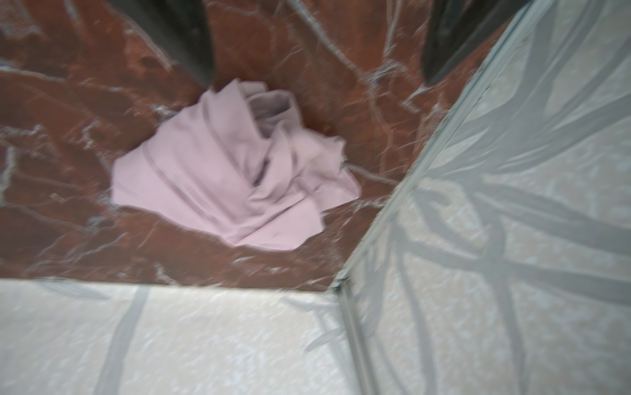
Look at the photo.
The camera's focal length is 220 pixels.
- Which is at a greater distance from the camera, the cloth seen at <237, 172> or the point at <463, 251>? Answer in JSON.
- {"result": "point at <463, 251>"}
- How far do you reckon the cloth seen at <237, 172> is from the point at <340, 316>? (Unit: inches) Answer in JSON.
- {"result_in": 16.1}
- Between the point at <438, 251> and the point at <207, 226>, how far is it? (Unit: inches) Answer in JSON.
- {"result_in": 12.6}
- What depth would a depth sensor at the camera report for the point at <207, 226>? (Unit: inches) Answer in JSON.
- {"result_in": 8.4}
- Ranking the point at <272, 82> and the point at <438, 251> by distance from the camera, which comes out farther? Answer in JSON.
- {"result": "point at <438, 251>"}
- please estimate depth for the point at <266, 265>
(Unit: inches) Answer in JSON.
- {"result_in": 15.1}
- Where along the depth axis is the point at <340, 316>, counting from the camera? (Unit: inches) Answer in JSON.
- {"result_in": 19.2}
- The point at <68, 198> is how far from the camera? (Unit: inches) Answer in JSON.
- {"result_in": 9.8}
